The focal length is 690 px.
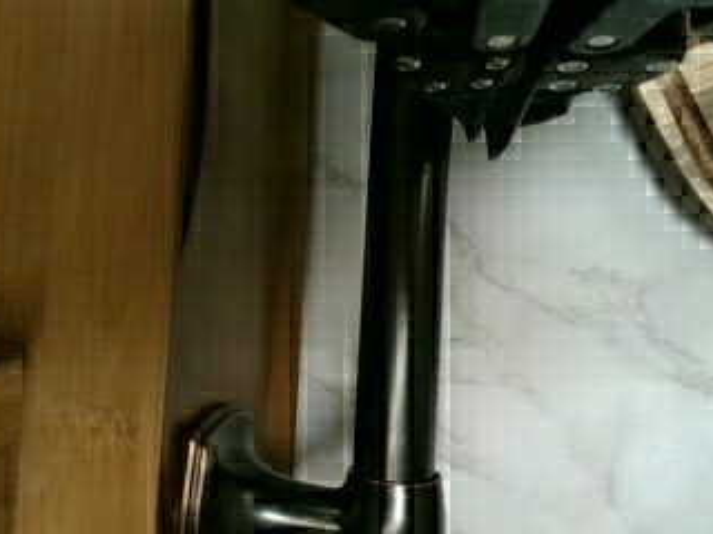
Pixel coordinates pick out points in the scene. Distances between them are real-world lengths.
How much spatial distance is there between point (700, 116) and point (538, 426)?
0.385ft

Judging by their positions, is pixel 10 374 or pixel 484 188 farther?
pixel 484 188

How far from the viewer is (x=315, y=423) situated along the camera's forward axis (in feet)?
0.816

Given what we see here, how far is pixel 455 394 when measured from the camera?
0.825ft

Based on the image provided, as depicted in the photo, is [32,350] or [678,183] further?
[678,183]

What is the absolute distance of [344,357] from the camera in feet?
0.815

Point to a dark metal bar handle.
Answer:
(402, 290)

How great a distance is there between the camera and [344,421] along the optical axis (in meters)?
0.248

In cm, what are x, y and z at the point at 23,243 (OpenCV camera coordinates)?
(-7.0, -0.5, 14.4)

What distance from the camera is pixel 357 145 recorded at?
0.822 feet

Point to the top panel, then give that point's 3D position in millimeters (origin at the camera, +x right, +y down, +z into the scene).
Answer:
(30,223), at (-69, -9, 144)

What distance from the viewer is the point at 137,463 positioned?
14.1 centimetres

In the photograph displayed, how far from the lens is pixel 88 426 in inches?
5.56

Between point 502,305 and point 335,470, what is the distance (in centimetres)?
8.5

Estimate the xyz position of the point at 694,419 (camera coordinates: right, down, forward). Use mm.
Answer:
(116, 53, 241)

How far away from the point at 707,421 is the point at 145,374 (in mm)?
194

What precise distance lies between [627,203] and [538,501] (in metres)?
0.110

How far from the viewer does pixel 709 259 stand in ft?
0.789
